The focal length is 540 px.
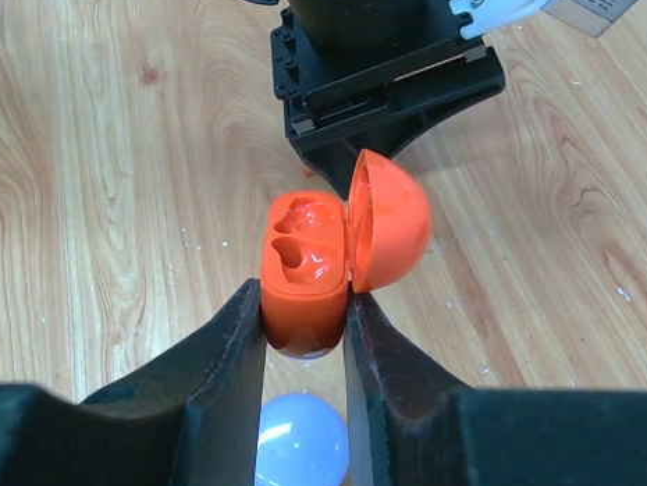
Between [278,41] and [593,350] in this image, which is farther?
[593,350]

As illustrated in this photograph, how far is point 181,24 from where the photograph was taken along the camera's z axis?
0.395 meters

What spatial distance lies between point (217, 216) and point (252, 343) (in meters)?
0.216

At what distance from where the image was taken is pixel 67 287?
0.970 ft

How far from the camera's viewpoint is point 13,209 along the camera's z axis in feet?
1.038

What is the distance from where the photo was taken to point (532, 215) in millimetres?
331

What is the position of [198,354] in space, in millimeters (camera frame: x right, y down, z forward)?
(-22, 19, 95)

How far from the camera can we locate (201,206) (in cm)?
32.3

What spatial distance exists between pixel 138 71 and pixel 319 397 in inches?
9.93

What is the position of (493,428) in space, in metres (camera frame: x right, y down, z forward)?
(0.011, 0.011, 0.034)

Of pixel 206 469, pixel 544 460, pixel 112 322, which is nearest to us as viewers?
pixel 544 460

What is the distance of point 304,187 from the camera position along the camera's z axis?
13.12 inches

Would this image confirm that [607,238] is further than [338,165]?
Yes

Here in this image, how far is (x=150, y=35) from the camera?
389 mm

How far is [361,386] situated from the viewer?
86mm

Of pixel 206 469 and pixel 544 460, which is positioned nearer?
pixel 544 460

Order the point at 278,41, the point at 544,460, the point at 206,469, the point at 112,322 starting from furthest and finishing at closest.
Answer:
the point at 112,322 → the point at 278,41 → the point at 206,469 → the point at 544,460

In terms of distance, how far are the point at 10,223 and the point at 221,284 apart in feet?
0.426

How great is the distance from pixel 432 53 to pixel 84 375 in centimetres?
22.6

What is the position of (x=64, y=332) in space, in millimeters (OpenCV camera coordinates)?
(-135, 46, 284)

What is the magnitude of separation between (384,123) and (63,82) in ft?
0.798

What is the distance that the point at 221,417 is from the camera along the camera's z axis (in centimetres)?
8.2

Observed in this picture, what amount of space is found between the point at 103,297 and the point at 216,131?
126 mm
